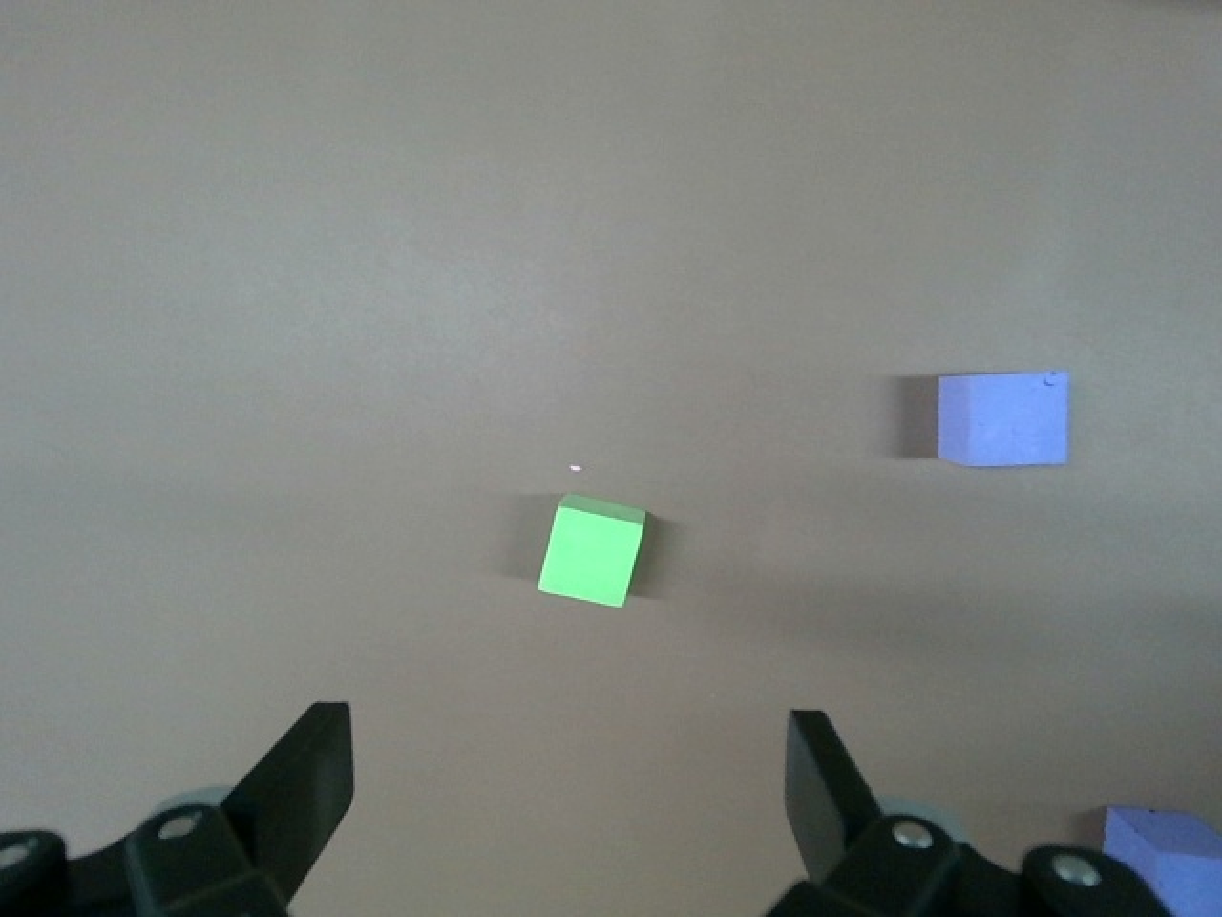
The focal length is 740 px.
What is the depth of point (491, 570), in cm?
57.0
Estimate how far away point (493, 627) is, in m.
0.57
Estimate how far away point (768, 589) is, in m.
0.56
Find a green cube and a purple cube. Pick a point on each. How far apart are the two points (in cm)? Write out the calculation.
Green cube: at (596, 533), depth ≈ 50.1 cm
Purple cube: at (1007, 419), depth ≈ 47.6 cm
Offset in the image plane ≈ 27.7 cm
Depth offset = 50.1 - 47.6 = 2.5 cm
Distance = √(offset in the image plane² + depth offset²) = √(27.7² + 2.5²) = 27.8 cm
